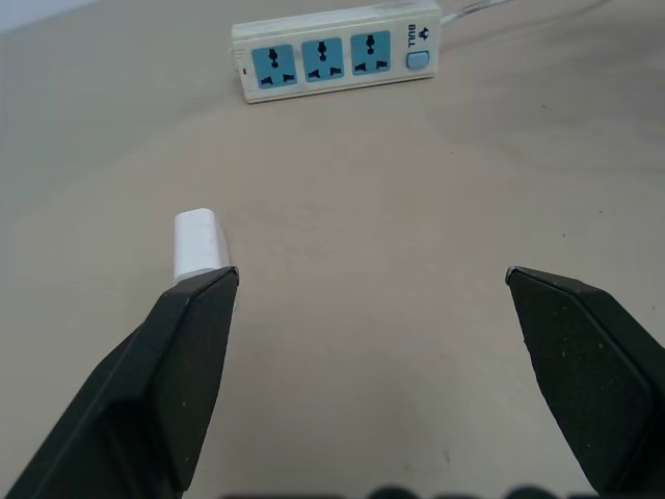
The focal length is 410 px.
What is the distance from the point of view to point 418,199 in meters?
0.263

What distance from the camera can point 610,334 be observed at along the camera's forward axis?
0.067 m

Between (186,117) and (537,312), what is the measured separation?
33.1cm

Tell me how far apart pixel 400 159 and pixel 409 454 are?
7.61 inches

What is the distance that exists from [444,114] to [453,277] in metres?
0.152

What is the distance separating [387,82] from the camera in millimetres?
353

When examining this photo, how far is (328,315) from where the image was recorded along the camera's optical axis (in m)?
0.212

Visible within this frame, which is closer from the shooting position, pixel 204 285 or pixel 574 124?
pixel 204 285

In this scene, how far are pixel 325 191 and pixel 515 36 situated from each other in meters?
0.268

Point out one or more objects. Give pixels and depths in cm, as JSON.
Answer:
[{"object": "charger", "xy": [198, 242], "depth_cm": 21.6}]

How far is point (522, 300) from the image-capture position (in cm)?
9.6

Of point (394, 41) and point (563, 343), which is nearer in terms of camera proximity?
point (563, 343)

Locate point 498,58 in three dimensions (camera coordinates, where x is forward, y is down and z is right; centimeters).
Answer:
(36.4, -17.2, 14.7)

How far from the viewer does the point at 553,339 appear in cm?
8.3

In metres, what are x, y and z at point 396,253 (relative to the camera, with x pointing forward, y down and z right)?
(0.237, 0.001, 0.036)

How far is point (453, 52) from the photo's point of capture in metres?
0.376

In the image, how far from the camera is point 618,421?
6.4 cm

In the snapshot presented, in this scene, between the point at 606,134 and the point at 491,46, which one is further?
the point at 491,46
